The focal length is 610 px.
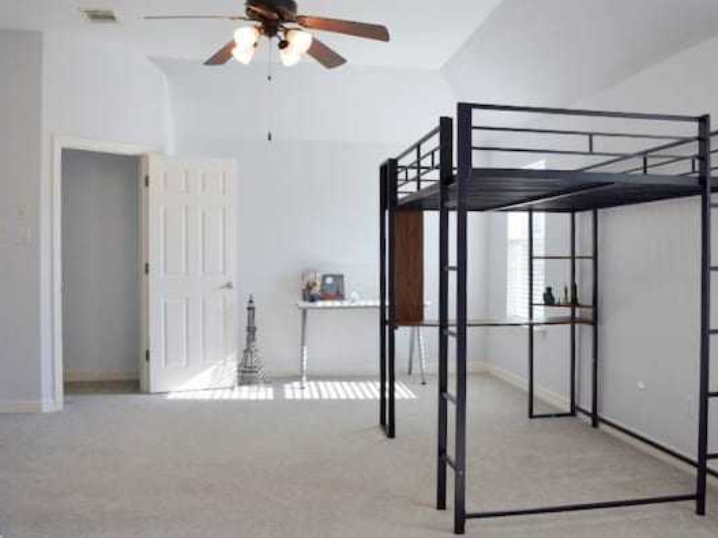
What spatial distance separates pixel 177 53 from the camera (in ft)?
17.8

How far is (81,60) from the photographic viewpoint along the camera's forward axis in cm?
518

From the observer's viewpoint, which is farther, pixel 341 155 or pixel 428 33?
pixel 341 155

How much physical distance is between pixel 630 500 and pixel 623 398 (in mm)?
1352

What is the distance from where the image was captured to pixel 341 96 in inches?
238

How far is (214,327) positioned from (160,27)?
2.63m

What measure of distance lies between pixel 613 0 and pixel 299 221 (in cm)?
380

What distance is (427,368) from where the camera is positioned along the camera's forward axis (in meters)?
6.62

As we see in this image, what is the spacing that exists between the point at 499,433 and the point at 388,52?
3260 millimetres

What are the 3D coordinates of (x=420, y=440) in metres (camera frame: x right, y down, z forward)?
(0.42, 1.18, 4.22)

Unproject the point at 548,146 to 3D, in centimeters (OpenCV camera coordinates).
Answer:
(167, -108, 535)

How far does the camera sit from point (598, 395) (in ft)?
14.8

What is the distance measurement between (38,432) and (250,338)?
82.9 inches

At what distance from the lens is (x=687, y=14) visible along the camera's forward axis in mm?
3272

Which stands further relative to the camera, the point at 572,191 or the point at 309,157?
the point at 309,157

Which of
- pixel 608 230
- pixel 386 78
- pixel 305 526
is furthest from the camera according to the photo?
pixel 386 78

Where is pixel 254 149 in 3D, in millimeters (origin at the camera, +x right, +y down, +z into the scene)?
(-1083, -1242, 6404)

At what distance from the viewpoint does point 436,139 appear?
22.1 ft

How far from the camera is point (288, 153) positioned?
6464 mm

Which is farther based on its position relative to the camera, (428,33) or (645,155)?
(428,33)

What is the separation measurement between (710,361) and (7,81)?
5.45 metres

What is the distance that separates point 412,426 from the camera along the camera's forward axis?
456cm

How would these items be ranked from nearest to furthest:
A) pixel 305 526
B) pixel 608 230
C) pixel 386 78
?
pixel 305 526 < pixel 608 230 < pixel 386 78
